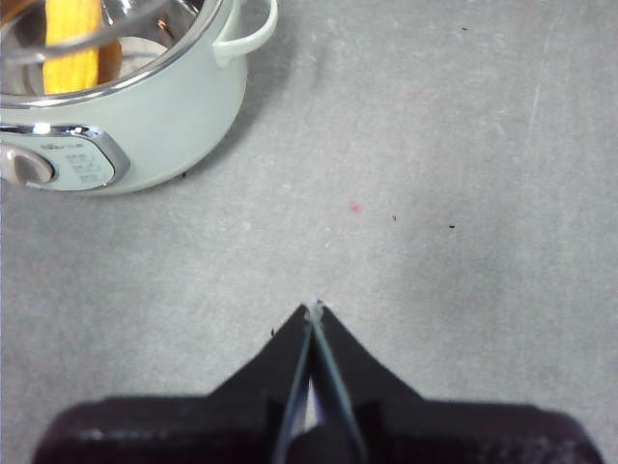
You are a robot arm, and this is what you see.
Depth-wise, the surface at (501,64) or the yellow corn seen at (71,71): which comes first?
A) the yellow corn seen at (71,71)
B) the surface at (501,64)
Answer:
A) the yellow corn seen at (71,71)
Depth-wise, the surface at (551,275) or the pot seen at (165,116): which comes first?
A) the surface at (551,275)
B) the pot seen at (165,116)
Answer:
B) the pot seen at (165,116)
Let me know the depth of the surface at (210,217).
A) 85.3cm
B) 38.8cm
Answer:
B) 38.8cm
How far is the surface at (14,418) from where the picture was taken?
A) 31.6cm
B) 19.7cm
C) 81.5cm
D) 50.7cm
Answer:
A) 31.6cm
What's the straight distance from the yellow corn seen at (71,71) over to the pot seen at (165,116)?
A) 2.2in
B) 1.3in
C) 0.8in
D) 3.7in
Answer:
D) 3.7in
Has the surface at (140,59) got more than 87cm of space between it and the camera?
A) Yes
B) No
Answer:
B) No
